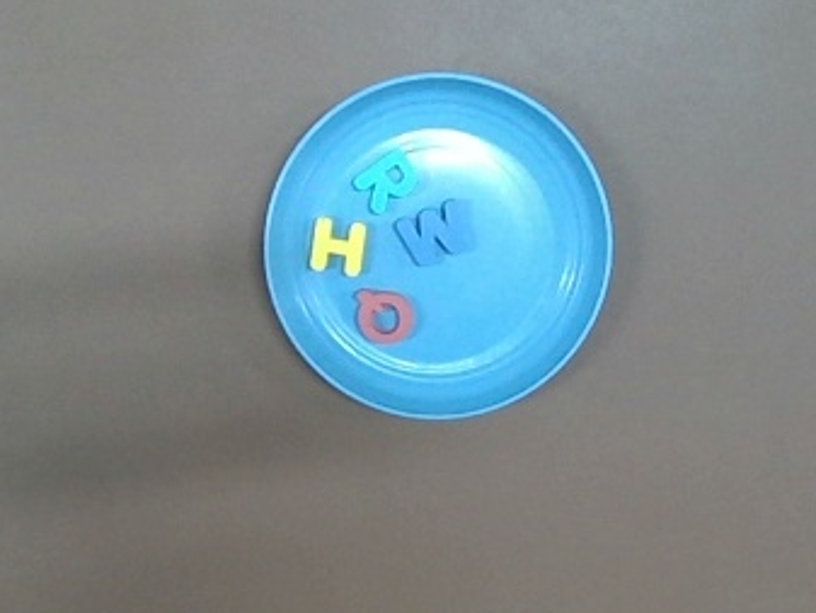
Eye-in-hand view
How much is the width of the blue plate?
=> ~19.7 cm.
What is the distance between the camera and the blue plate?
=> ~55.5 cm.
